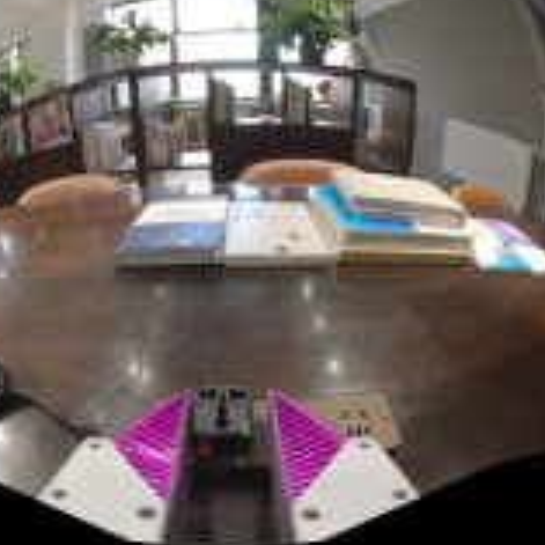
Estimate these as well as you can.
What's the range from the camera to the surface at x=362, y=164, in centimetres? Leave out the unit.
169.3
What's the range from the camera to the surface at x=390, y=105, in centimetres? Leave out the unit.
175.1
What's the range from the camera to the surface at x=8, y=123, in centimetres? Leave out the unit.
128.2
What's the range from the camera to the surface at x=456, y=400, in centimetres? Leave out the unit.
24.0
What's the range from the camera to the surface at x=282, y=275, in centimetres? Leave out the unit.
40.9
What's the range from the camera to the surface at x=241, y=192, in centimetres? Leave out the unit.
71.3
